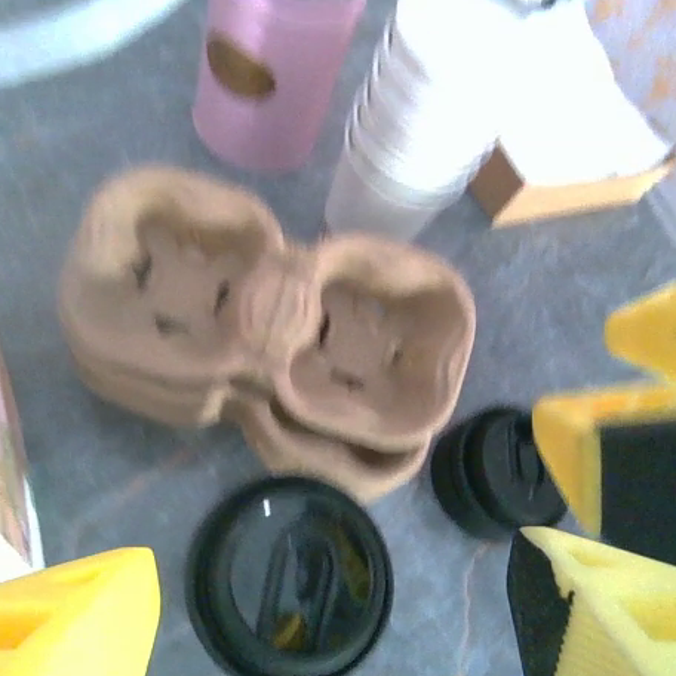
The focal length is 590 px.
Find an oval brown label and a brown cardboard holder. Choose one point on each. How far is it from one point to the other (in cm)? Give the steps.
Oval brown label: at (237, 71), depth ~ 40.2 cm
Brown cardboard holder: at (202, 319), depth ~ 33.5 cm
Gap in the image plane ~ 17.5 cm
Depth gap = 40.2 - 33.5 = 6.7 cm
Straight-line distance = sqrt(gap in the image plane**2 + depth gap**2) = sqrt(17.5**2 + 6.7**2) = 18.7 cm
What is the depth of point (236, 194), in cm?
30.4
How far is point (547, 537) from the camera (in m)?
0.086
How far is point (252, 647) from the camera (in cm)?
21.9
